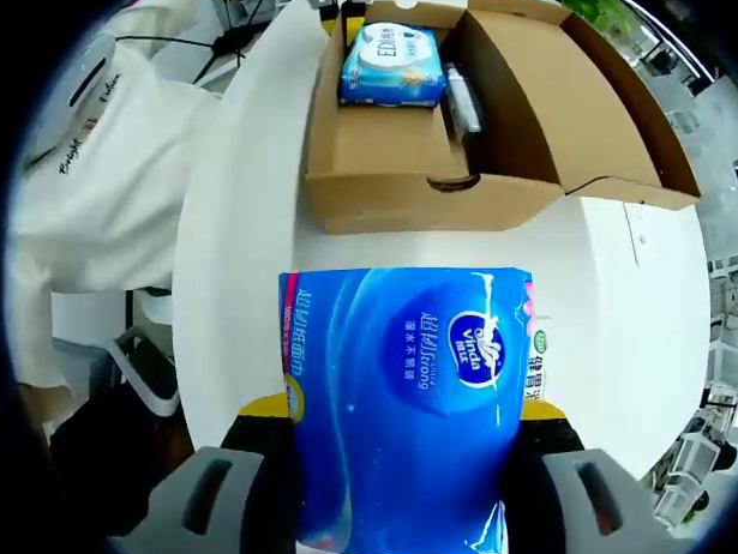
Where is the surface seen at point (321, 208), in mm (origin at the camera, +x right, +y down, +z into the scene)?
(-29, -41, 147)

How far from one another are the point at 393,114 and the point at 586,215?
0.252m

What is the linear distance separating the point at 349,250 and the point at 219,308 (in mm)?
131

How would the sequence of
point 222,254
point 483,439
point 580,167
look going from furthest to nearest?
point 222,254 > point 580,167 > point 483,439

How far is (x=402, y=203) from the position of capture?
0.481 ft

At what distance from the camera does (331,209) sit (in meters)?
0.150

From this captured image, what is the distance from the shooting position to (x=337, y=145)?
220mm

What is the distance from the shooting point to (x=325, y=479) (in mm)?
63

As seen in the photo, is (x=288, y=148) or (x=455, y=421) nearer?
(x=455, y=421)

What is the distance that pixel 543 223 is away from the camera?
0.209 meters

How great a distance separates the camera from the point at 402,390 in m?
0.065

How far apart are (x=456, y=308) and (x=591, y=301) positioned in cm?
25.2

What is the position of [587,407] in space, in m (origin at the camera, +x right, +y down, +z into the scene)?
(0.245, 0.149, 0.177)

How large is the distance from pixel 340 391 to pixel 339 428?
0.041ft

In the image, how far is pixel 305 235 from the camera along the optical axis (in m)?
0.208

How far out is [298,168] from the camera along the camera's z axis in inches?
8.61

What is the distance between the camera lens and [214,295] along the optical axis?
20.2 cm

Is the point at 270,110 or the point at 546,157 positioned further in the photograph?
the point at 270,110

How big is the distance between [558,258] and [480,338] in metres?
0.215

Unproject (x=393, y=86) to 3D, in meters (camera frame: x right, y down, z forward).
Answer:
(0.018, -0.183, 0.192)

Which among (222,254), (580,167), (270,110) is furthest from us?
(270,110)

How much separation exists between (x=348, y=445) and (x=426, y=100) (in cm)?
27.7
